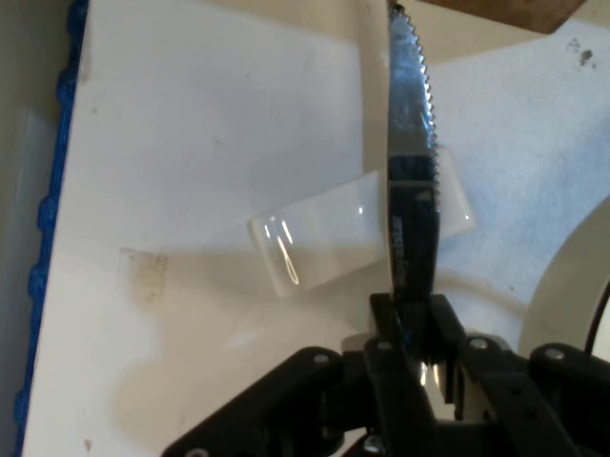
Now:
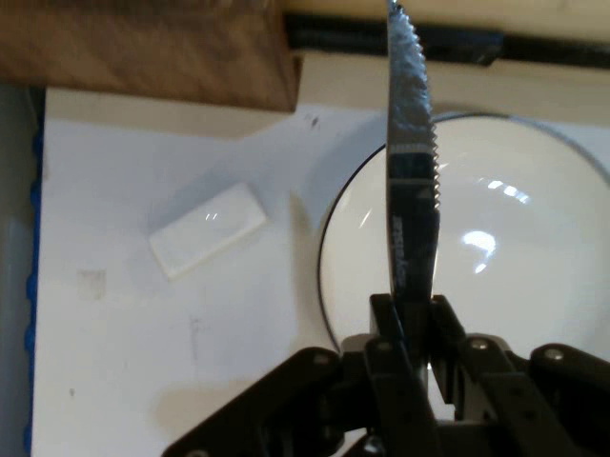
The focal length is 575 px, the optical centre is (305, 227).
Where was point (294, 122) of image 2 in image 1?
[550, 49]
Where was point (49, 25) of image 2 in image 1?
out of view
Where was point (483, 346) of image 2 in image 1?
on the gripper
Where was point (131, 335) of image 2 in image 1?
[195, 373]
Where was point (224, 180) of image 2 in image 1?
hidden
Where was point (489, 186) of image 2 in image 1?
out of view
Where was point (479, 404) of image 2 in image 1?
on the gripper
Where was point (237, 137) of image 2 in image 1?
[434, 60]
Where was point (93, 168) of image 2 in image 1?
[169, 75]
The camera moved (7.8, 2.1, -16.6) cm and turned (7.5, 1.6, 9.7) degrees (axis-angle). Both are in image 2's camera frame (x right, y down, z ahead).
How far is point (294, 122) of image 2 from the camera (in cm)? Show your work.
Match in image 1: (550, 49)
Lens distortion: small
Without the rotation = (550, 49) rotated by (-7.5, -1.6, -9.7) degrees = (498, 95)
Disparity in x = 498 − 294 = 204 px
Pixels from centre = 498 − 305 = 193 px
Depth = (focal length × move right − pixels from centre × move ahead) ÷ disparity = (575 × 7.8 − 193 × (-16.6)) ÷ 204 = (4485 − (-3203.8)) ÷ 204 = 7688.8 ÷ 204 = 37.7 cm
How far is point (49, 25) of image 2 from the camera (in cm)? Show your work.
Match in image 1: out of view, so can't triangulate
Depth by eye ≈ 30.2 cm
